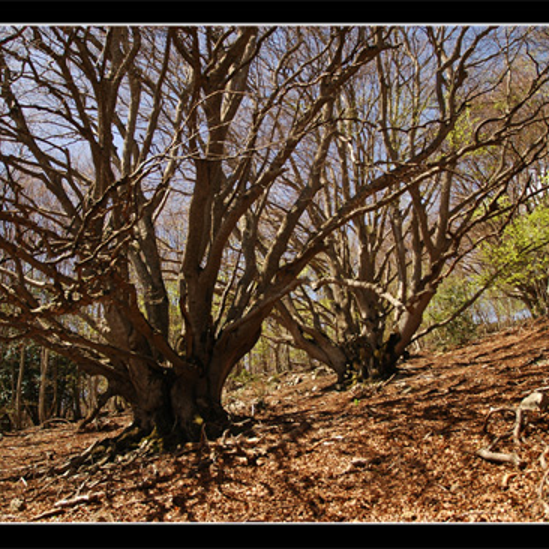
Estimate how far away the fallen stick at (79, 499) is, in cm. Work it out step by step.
Endpoints: (54, 506), (105, 494)
Actual size ≈ 35.5 cm
Size in pixels = √((105 − 54)² + (506 − 494)²) = 52 px
Focal length ≈ 410 px
Distance from the camera = focal length × actual size ÷ size in pixels = 410 × 35.5 ÷ 52 = 279.9 cm
